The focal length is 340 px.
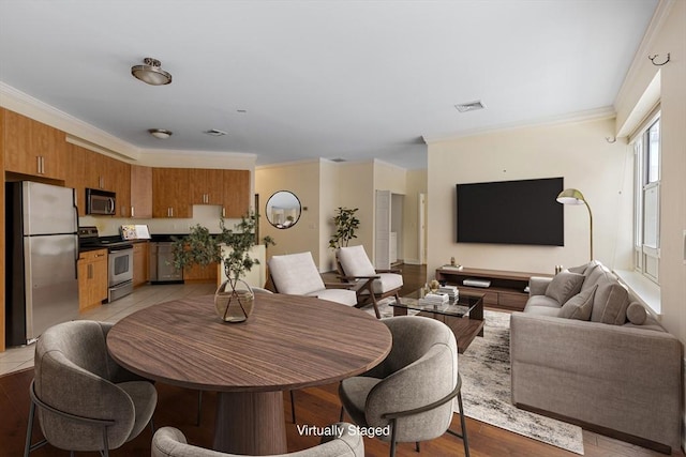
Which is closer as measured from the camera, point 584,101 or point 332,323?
point 332,323

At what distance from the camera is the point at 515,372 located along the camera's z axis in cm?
218

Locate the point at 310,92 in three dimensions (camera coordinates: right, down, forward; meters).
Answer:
(-0.36, -1.49, 3.69)

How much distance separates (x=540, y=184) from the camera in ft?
15.2

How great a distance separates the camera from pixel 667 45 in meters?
2.24

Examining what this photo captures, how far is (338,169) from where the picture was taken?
8086mm

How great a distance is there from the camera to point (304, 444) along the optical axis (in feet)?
6.02

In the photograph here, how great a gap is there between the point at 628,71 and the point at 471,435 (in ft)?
11.6

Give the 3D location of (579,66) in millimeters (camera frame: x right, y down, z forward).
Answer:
(2185, -1496, 3105)

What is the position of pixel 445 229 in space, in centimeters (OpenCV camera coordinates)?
(166, 2, 544)

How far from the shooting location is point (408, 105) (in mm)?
4090

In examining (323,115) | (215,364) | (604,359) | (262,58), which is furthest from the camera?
(323,115)

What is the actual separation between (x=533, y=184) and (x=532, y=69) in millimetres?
1992

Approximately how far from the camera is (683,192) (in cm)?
190

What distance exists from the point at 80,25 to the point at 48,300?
2.79m

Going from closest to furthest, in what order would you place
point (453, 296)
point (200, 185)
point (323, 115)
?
point (453, 296) < point (323, 115) < point (200, 185)

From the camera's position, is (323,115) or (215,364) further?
(323,115)

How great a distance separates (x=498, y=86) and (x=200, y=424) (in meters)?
3.95

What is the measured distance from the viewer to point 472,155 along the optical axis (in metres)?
5.16

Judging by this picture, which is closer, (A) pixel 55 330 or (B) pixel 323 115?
(A) pixel 55 330

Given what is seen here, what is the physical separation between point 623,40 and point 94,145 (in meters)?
6.50

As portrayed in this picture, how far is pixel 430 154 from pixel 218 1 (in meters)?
4.07

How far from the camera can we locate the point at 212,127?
4996 millimetres
